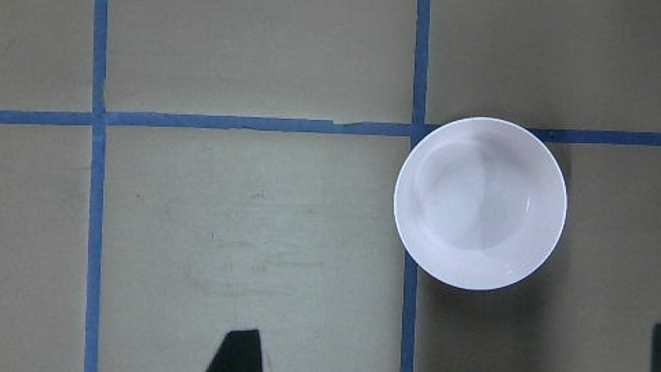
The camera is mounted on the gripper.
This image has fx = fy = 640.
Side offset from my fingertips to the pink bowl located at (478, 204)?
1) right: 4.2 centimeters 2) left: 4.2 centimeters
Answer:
1
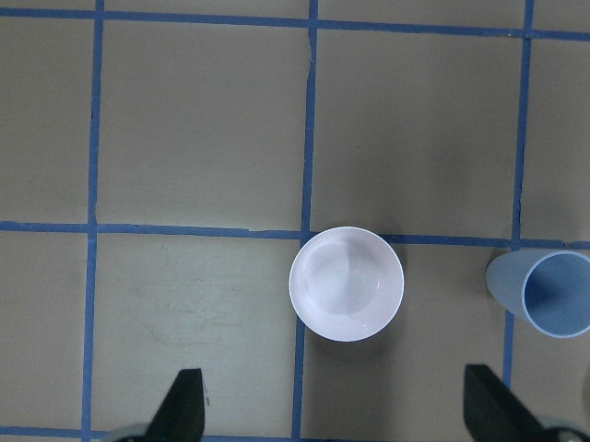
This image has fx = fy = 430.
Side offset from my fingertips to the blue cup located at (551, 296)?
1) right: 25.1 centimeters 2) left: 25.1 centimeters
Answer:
1
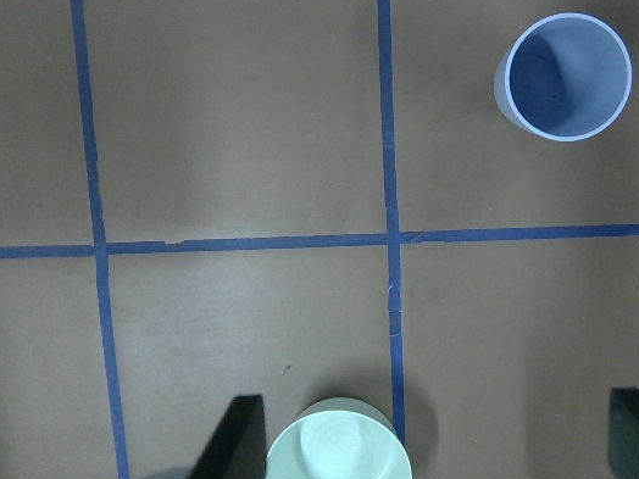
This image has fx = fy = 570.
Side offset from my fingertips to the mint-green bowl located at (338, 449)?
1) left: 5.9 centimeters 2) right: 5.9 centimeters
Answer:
1
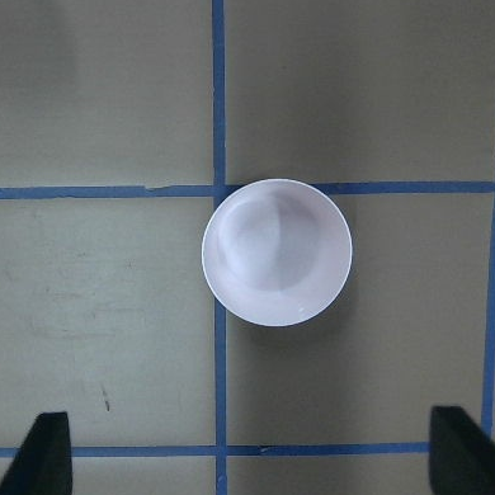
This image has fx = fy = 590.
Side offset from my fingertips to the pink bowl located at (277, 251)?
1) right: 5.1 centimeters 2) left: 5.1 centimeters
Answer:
1
